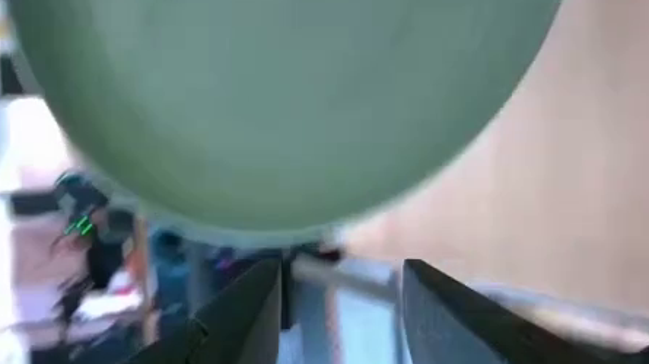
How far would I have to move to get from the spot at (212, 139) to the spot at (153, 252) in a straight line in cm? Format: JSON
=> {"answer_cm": 314.8}
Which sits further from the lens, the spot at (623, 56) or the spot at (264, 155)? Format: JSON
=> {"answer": "spot at (264, 155)"}
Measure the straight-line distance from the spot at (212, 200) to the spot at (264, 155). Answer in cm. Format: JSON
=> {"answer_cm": 2.6}
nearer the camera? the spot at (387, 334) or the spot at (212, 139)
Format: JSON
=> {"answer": "spot at (212, 139)"}
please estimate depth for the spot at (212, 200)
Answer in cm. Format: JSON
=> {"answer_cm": 17.6}
